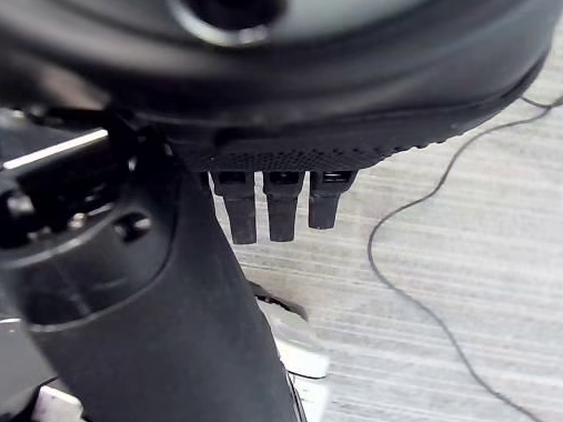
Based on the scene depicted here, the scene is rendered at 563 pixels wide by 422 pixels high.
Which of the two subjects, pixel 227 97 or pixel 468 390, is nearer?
pixel 227 97

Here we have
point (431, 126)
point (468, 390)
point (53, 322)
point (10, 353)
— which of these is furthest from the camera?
point (468, 390)

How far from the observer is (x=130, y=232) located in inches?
2.24

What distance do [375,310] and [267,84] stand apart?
2.061ft

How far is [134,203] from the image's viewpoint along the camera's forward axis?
0.057 m

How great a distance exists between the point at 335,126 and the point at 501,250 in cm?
66.7

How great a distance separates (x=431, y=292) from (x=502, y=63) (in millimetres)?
621

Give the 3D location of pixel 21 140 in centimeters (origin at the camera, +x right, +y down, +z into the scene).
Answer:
(-4.3, -1.2, 5.4)

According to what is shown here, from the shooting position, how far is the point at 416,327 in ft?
2.033

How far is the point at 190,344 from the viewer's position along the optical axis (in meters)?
0.069

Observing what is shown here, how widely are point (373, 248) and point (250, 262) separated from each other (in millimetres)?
235

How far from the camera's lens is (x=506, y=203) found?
0.615 m

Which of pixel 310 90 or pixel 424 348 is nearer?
pixel 310 90

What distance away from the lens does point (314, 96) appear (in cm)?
6.3

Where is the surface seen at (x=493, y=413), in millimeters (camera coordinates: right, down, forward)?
(372, 356, 607)

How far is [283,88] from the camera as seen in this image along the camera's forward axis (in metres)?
0.060

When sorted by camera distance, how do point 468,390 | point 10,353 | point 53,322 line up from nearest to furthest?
point 53,322 → point 10,353 → point 468,390

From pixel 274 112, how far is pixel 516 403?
2.510 ft

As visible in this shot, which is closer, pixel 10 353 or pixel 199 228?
pixel 199 228

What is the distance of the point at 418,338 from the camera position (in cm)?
61.9

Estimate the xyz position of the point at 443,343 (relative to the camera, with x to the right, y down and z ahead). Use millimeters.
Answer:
(289, 237, 615)

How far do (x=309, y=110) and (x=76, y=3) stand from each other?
42mm

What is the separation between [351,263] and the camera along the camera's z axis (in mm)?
632
